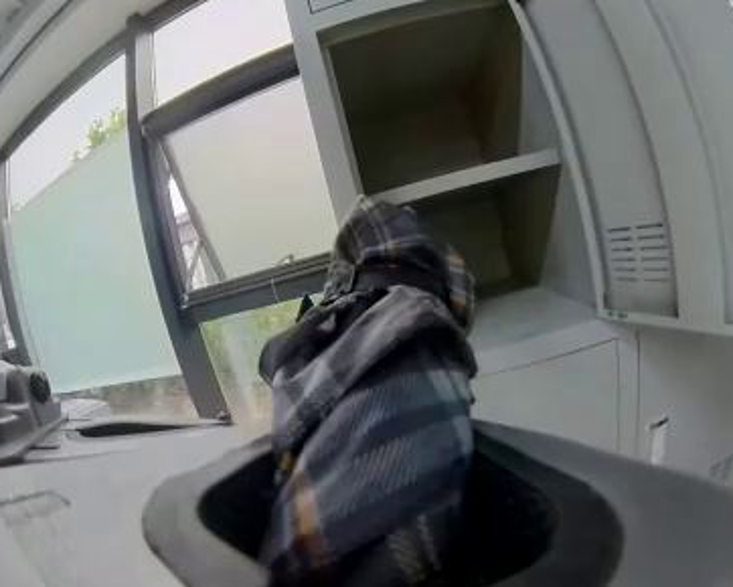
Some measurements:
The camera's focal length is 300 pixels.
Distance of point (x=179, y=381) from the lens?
141 centimetres
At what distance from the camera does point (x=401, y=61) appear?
41 centimetres
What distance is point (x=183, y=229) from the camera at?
128 centimetres
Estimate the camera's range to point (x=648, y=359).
31 centimetres
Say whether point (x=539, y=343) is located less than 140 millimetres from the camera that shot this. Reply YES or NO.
NO
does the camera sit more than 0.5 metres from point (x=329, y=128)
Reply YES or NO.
NO
